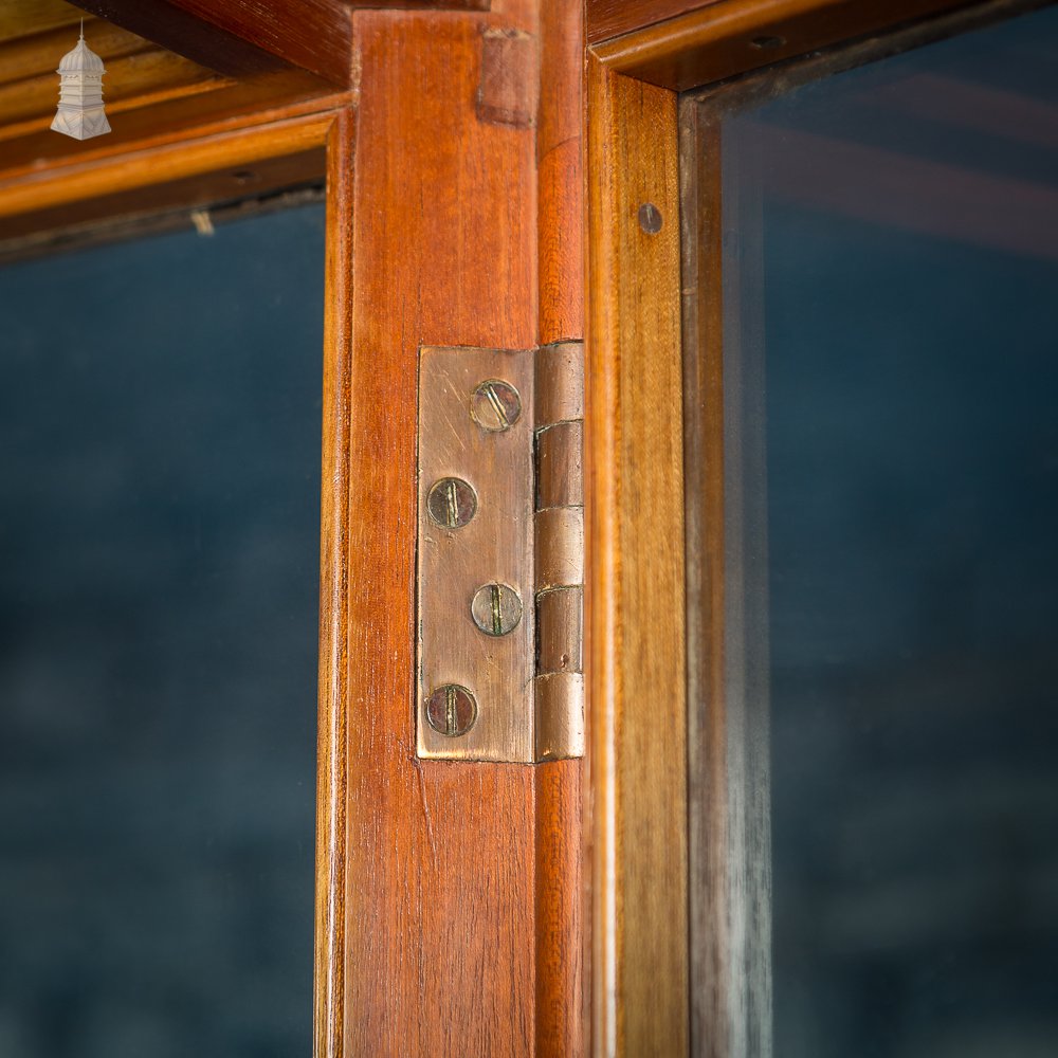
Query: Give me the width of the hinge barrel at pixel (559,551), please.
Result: Maybe 12mm.
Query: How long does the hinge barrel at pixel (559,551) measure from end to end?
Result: 100mm, roughly.
